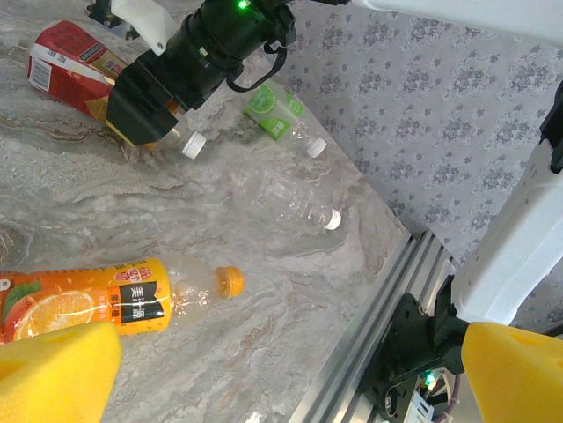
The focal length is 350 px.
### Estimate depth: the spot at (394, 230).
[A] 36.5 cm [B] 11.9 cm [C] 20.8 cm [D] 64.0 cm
D

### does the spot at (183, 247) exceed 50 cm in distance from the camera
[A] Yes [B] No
B

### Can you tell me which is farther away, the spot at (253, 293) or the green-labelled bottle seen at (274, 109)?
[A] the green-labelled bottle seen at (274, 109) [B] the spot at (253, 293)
A

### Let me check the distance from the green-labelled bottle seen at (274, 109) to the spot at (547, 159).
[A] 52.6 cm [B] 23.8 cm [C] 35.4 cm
C

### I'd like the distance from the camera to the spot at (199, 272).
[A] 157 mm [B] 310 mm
B

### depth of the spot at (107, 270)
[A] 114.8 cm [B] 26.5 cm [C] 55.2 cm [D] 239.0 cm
B

